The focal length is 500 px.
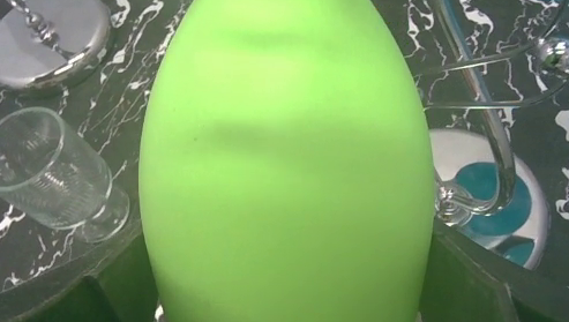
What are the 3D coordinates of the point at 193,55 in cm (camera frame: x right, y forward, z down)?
(-1.8, 10.0, -2.1)

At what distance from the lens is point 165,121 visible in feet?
0.34

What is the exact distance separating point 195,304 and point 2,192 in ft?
0.92

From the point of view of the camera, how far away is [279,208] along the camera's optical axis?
0.312 ft

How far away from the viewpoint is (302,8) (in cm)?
9.7

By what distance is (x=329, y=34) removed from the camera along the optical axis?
9.8cm

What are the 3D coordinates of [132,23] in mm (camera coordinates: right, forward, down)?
(-170, 561, -153)

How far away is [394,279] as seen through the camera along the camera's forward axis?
0.11 m

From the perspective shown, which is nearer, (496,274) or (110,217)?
(496,274)

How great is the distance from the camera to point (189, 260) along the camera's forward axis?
0.342ft

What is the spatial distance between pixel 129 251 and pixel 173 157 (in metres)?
0.03

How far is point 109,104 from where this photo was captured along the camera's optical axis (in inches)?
20.01

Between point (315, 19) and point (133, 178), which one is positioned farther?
point (133, 178)

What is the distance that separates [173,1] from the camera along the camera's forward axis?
567 millimetres

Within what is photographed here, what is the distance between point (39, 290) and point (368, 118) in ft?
0.23

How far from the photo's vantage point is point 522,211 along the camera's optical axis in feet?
1.18

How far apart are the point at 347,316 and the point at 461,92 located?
1.218ft

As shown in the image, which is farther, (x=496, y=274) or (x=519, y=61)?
(x=519, y=61)

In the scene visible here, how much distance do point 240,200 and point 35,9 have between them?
0.58 meters

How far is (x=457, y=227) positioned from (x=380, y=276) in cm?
28.0

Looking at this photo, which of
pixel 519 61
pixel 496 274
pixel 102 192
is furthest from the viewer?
pixel 519 61

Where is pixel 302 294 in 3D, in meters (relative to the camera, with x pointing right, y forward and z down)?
(0.004, 0.100, 0.027)

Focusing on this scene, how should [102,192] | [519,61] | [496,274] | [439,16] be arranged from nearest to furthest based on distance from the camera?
[496,274]
[439,16]
[102,192]
[519,61]
